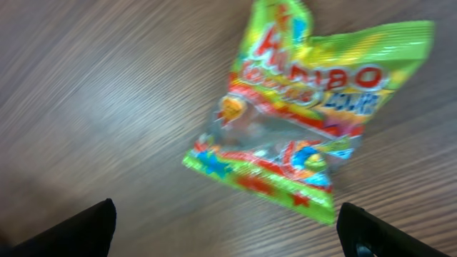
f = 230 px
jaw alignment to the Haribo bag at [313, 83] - right by 7 cm and up by 3 cm
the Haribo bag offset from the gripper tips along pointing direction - 12 cm
